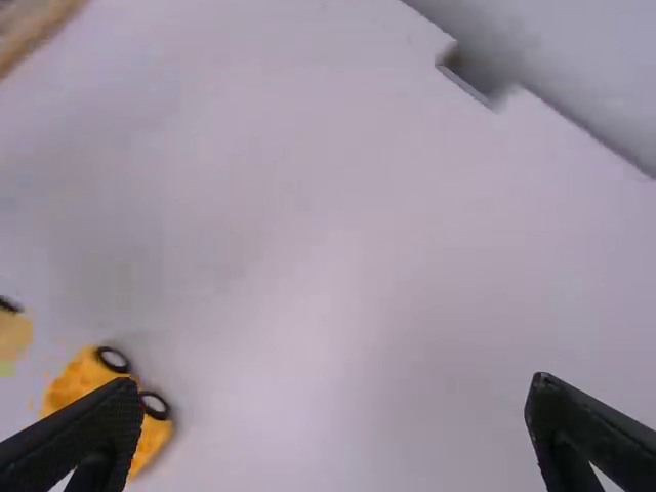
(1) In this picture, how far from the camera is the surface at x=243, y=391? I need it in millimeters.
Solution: Around 292 mm.
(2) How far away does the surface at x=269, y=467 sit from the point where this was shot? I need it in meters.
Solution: Around 0.277 m.
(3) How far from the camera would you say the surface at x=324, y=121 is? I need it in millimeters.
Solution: Around 335 mm.
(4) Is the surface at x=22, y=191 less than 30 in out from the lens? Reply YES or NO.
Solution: YES.
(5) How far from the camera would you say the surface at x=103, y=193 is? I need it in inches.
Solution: Around 13.9 in.
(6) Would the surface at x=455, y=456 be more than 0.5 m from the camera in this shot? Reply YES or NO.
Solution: NO.
